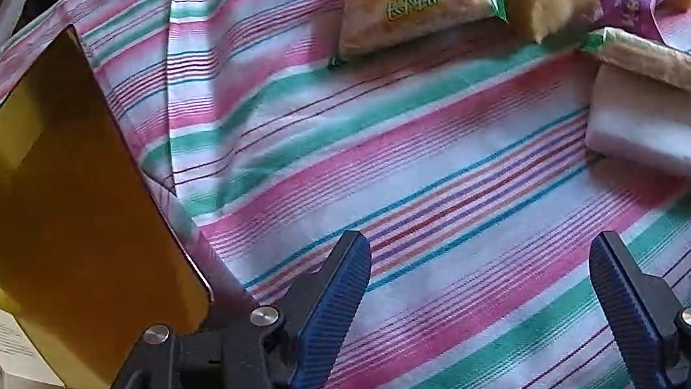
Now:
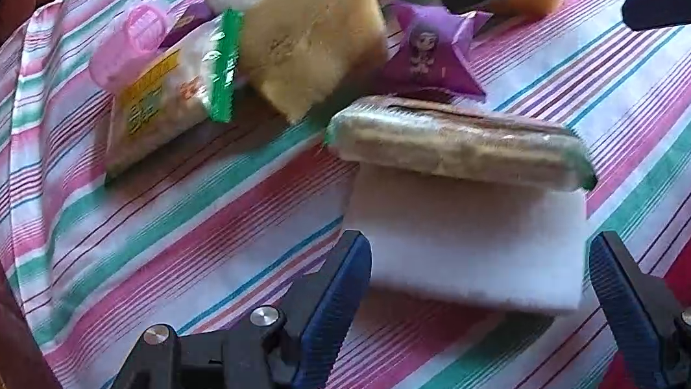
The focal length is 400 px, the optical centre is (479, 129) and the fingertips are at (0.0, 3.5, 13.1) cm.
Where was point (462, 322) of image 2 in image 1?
[666, 186]
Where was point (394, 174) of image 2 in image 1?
[631, 78]
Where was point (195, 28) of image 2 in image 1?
out of view
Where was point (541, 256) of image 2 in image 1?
out of view
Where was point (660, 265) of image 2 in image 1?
out of view
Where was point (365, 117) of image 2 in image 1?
[622, 36]
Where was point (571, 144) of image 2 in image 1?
out of view
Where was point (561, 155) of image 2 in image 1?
out of view
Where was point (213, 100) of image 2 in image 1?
[498, 4]
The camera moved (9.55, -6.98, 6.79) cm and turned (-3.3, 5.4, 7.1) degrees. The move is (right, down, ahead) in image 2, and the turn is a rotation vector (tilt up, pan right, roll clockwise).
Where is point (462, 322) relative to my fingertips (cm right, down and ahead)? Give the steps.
In image 1: (666, 186)
Lens distortion: significant, but it mostly cancels in the depth
Corrected for the turn = (666, 186) rotated by (3.3, -5.4, -7.1) degrees = (625, 141)
Disparity in y = 141 − 322 = -181 px
Pixels from centre = 141 − 129 = 12 px
Depth = (focal length × move down − pixels from centre × move ahead) ÷ disparity = (400 × (-6.98) − 12 × 6.79) ÷ (-181) = (-2792 − 81.48) ÷ (-181) = -2873.48 ÷ (-181) = 15.9 cm
Right of the camera ≈ -0.7 cm
Down from the camera ≈ 8.4 cm
From the fingertips = (right, down, depth) − fingertips = (-0.7, 8.4, 15.9) − (0.0, 3.5, 13.1) = (-0.7, 4.9, 2.8) cm
Between the fingers? no
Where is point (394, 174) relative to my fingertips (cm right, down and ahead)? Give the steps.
In image 1: (631, 78)
Lens distortion: small
Corrected for the turn = (631, 78) rotated by (3.3, -5.4, -7.1) degrees = (582, 40)
Disparity in x = 582 − 394 = 188 px
Pixels from centre = 582 − 479 = 103 px
Depth = (focal length × move right − pixels from centre × move ahead) ÷ disparity = (400 × 9.55 − 103 × 6.79) ÷ 188 = (3820 − 699.37) ÷ 188 = 3120.63 ÷ 188 = 16.6 cm
Right of the camera = (x − centre x) × depth ÷ focal length = (394 − 479) × 16.6 ÷ 400 = -3.5 cm
Down from the camera = (y − centre y) × depth ÷ focal length = (174 − 129) × 16.6 ÷ 400 = 1.9 cm
From the fingertips = (right, down, depth) − fingertips = (-3.5, 1.9, 16.6) − (0.0, 3.5, 13.1) = (-3.5, -1.6, 3.5) cm
Between the fingers? no
